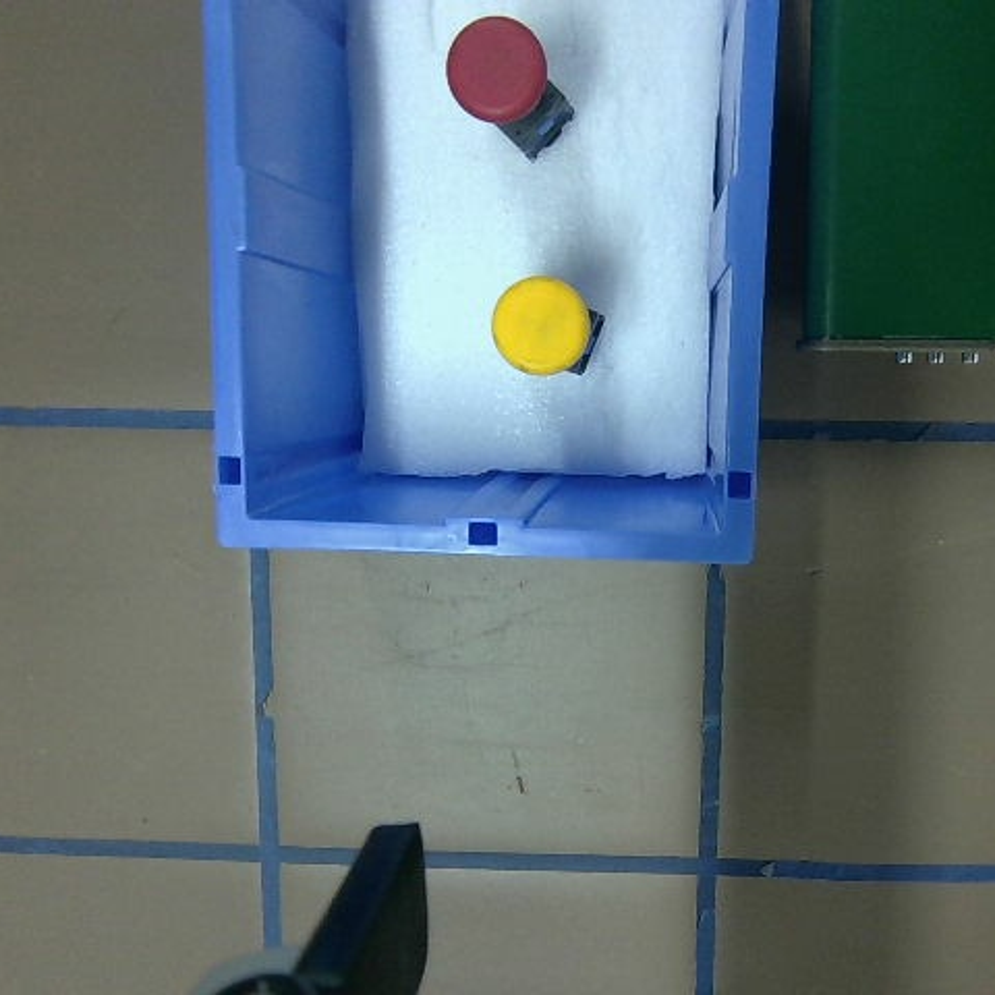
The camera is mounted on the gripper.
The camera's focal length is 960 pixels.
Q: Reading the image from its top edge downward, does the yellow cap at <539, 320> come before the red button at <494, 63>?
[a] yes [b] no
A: [b]
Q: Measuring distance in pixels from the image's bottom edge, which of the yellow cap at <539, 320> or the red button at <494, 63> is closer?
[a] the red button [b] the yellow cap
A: [b]
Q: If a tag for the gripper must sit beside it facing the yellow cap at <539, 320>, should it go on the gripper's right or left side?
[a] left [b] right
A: [a]
